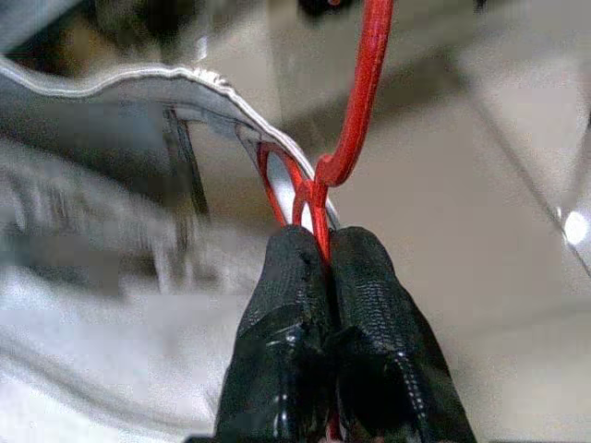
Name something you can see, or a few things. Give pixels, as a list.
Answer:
- red wire hanger (356,112)

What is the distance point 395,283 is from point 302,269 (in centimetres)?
1.8

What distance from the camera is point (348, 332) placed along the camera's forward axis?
62 millimetres

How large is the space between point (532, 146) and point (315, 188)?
3.258 feet

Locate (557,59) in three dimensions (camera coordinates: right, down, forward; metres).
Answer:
(0.698, -0.427, 0.969)

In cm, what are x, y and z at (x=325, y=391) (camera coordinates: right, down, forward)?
(0.5, 2.8, 6.0)

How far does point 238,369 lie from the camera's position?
2.37 inches

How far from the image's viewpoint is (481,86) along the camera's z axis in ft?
3.364

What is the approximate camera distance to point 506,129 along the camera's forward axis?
0.934 metres

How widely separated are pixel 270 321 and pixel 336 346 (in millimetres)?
12

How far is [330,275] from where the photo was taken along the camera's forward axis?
7.9cm

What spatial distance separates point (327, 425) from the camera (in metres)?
0.062

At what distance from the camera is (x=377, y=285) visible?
6.8 cm

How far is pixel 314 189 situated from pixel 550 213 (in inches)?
34.97

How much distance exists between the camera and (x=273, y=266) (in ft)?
0.245
